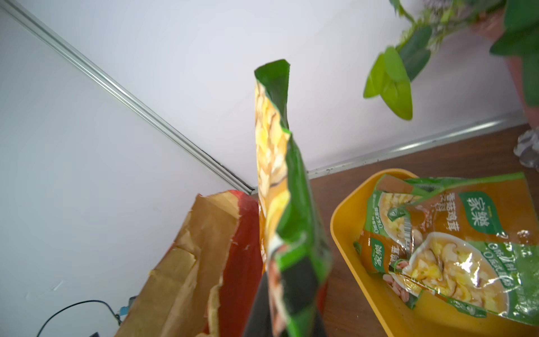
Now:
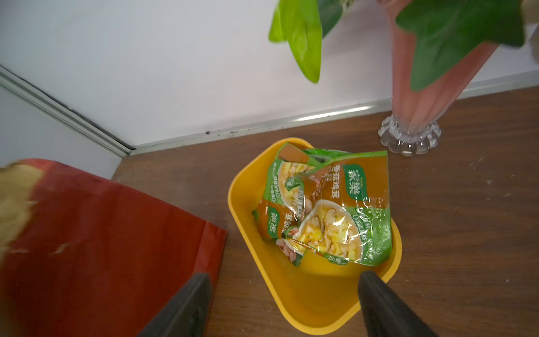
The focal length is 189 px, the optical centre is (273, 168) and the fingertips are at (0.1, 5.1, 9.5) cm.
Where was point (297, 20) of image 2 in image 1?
[386, 79]
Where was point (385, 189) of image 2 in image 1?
[531, 220]
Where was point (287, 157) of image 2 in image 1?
[388, 188]
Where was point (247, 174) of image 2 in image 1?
[346, 206]
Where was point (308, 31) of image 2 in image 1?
[397, 85]
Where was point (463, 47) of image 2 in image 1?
out of view
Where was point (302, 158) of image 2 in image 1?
[405, 188]
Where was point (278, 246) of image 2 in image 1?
[386, 282]
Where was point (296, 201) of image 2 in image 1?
[402, 233]
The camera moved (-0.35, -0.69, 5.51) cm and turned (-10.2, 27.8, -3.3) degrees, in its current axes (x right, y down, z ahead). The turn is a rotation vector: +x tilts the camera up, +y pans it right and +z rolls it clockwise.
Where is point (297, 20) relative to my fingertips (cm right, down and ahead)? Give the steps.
In image 1: (386, 79)
Lens distortion: small
Without the rotation = (386, 79) rotated by (10.2, -27.8, 3.3) degrees = (293, 56)
Disparity in y = 56 - 20 = 36 px
Pixels from centre = 56 - 168 = -112 px
Depth = (focal length * move down - pixels from centre * move ahead) / disparity = (189 * (-0.69) - (-112) * 5.51) / 36 = (-130.41 - (-617.12)) / 36 = 486.71 / 36 = 13.5 cm
Right of the camera ~ 1.7 cm
Down from the camera ~ -9.9 cm
Offset = (right, down, depth) - fingertips = (1.7, -9.9, 13.5) - (0.1, 5.1, 9.5) = (1.6, -15.0, 4.0) cm
Is that point where the fingertips would close? no
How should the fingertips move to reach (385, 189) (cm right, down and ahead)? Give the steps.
In image 1: (531, 220)
Lens distortion: small
Without the rotation = (531, 220) rotated by (10.2, -27.8, 3.3) degrees = (361, 181)
Disparity in x = 361 - 385 = -24 px
Pixels from centre = 361 - 273 = 88 px
Depth = (focal length * move right - pixels from centre * move ahead) / disparity = (189 * (-0.35) - 88 * 5.51) / (-24) = (-66.15 - 484.88) / (-24) = -551.03 / (-24) = 23.0 cm
Right of the camera ~ 13.6 cm
Down from the camera ~ 2.4 cm
Offset = (right, down, depth) - fingertips = (13.6, 2.4, 23.0) - (0.1, 5.1, 9.5) = (13.5, -2.7, 13.5) cm
Is that point where the fingertips would close? no
